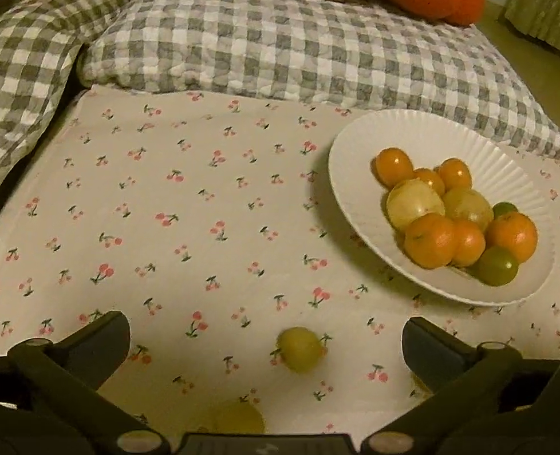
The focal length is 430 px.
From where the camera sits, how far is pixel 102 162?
1.108 feet

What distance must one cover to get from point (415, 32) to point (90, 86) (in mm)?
380

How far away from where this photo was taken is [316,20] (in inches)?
16.89

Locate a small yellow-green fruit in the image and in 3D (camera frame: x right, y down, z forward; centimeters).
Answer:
(300, 348), at (1.3, 7.2, 24.7)

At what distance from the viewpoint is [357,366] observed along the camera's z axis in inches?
10.36

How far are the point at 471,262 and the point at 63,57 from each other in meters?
0.384

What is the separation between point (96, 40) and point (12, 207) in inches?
8.22

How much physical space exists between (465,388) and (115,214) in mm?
286

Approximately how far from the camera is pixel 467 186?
0.345 m

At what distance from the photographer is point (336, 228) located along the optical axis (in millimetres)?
334

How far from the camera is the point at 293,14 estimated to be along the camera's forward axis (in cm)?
43.0

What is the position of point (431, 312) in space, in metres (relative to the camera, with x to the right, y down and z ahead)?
(0.112, 0.063, 0.297)

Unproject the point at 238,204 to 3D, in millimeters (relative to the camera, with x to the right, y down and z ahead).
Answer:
(-32, -18, 333)

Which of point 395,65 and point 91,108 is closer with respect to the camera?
point 91,108

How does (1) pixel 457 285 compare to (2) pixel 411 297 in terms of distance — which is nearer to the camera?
(1) pixel 457 285

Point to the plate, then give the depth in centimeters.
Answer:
[348, 172], 32.3 centimeters

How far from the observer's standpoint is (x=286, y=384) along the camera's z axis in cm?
24.8

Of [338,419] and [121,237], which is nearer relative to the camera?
[338,419]

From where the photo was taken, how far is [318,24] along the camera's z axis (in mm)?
426
